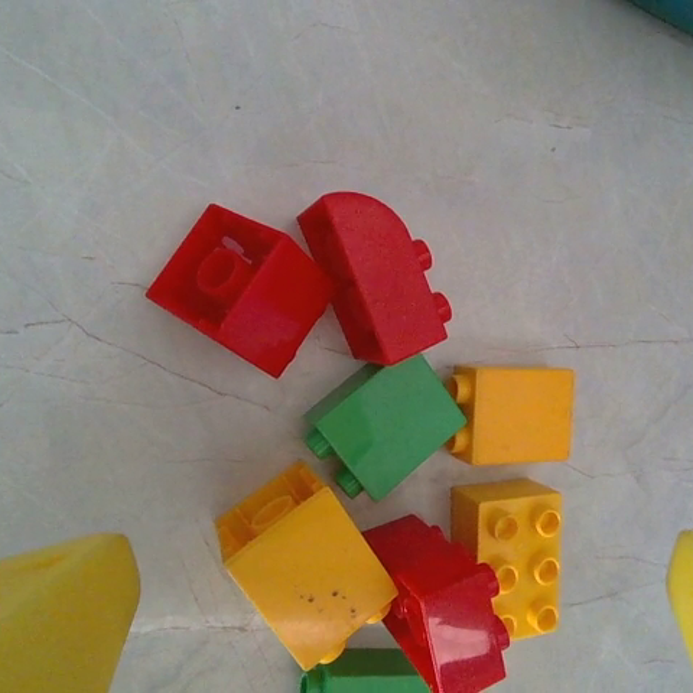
Operator: From the camera's view, does putting your hand on the right side of the green brick at (387, 417) and pushing move the green brick at (387, 417) toward the orange-yellow brick at (507, 523)?
Robot: No
Operator: Reading the image from its right edge, does the orange-yellow brick at (507, 523) come later than the red lego at (240, 282)?
Robot: No
Operator: With pixel x increasing to the right, is the red lego at (240, 282)'s x-coordinate minus the image centre's x positive or negative?
Robot: Negative
